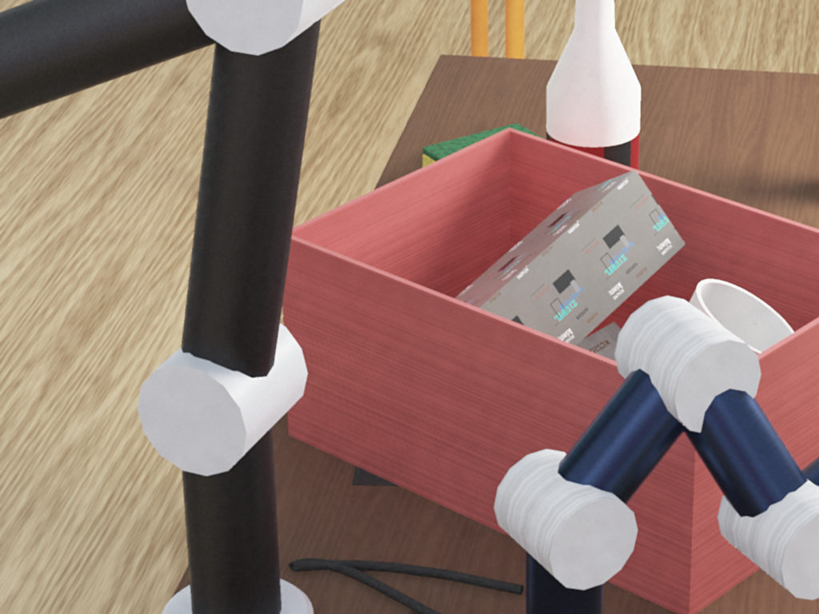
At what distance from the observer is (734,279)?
188.7 centimetres

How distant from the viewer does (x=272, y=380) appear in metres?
1.541

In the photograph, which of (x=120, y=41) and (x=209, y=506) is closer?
(x=120, y=41)

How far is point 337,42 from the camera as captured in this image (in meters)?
4.349

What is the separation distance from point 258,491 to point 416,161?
843mm

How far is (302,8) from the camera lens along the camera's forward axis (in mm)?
1368

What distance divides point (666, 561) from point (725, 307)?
0.657 ft

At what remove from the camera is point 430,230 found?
6.420ft

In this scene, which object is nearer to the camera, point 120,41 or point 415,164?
point 120,41

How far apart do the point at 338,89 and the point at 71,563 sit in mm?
1461

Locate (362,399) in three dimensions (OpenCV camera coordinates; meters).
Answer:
(-0.034, 0.068, 1.832)

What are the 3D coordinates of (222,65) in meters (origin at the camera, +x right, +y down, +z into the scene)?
(-0.107, -0.138, 1.425)

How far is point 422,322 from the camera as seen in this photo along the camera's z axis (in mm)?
1757

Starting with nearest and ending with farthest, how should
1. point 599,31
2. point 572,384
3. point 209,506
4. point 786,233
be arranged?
point 209,506 → point 572,384 → point 786,233 → point 599,31

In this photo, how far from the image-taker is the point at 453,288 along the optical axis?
2.002 meters

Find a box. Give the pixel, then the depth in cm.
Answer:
[580, 261], 180.1 cm

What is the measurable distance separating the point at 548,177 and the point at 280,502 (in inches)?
14.12

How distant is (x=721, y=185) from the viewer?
7.561ft
